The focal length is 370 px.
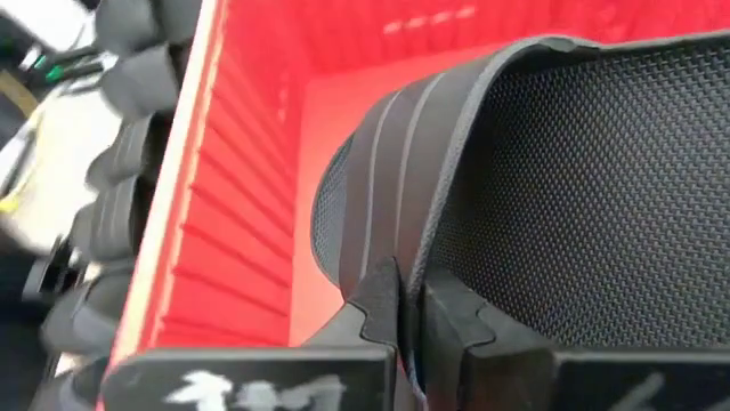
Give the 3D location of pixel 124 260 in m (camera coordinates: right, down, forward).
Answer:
(-0.306, 0.067, 0.466)

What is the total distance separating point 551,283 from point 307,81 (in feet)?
1.676

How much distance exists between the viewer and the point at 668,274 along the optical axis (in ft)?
0.391

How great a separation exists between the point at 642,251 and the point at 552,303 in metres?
0.033

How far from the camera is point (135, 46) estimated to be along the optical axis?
52.7 cm

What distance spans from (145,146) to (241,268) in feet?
0.993

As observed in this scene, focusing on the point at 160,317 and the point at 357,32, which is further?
the point at 357,32

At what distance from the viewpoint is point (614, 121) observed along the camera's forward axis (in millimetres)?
120

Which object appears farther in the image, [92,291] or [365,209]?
[92,291]

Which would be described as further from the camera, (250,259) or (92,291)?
(92,291)

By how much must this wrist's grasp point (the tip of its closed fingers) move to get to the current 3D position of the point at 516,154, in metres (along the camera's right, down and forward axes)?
(0.045, -0.038, 0.027)

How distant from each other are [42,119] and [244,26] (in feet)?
2.052

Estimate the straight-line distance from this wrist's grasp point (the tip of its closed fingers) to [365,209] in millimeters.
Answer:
29

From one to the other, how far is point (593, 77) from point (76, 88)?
36.94 inches

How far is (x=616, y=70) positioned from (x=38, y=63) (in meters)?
0.964

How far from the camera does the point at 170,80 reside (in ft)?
1.701

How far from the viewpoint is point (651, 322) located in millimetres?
121

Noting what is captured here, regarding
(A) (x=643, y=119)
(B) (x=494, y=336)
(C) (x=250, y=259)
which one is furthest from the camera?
(C) (x=250, y=259)

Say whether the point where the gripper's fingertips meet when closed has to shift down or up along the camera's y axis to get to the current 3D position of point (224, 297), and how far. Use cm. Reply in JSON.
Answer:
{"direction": "down", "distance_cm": 5.2}

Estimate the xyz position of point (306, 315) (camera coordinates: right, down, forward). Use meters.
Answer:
(-0.066, 0.119, 0.408)

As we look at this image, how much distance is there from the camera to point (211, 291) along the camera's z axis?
28.0cm

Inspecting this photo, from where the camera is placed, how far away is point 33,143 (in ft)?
2.345

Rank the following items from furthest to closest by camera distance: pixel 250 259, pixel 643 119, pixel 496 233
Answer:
pixel 250 259 → pixel 496 233 → pixel 643 119

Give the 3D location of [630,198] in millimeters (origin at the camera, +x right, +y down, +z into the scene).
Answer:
(87, -3, 121)

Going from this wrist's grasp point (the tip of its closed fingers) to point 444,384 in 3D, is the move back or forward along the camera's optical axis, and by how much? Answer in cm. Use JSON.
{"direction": "back", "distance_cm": 3.9}

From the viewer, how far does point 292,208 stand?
47.0cm

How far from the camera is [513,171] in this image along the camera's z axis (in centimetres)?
13.7
